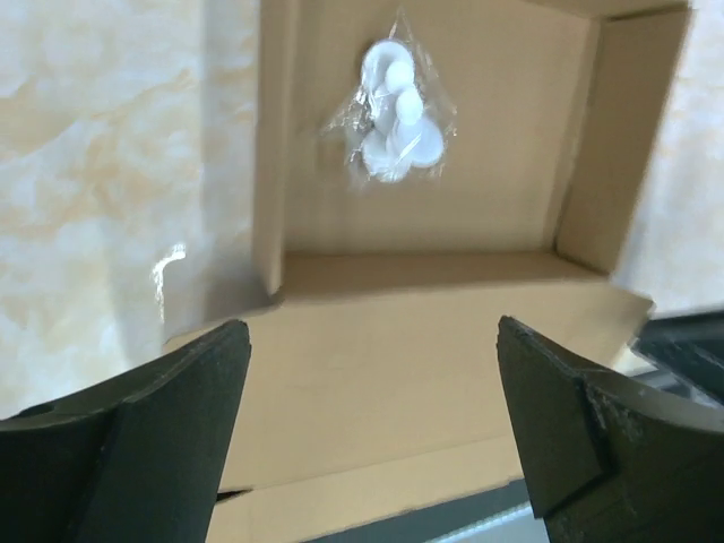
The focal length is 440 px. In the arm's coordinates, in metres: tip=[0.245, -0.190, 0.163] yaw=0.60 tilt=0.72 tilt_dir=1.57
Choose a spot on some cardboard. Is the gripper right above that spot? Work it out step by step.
Cardboard: pixel (373, 415)
Spot straight below the gripper: (268, 242)
Error right in the picture ≈ 0.062 m
Error up in the picture ≈ -0.132 m
Picture right, in the arm's axes = (cos(yaw), sin(yaw)) = (cos(0.60), sin(0.60)) = (0.825, 0.565)
Picture up, in the arm's axes = (-sin(yaw), cos(yaw)) = (-0.565, 0.825)
Move = error right × picture right + error up × picture up = 0.062 × (0.825, 0.565) + (-0.132) × (-0.565, 0.825) = (0.126, -0.074) m
New position = tip + move = (0.245, -0.190) + (0.126, -0.074) = (0.371, -0.264) m
Distance to move = √(0.126² + (-0.074)²) = 0.146 m
Lined up (within 0.02 m)? 0.146 ≥ 0.02, so no
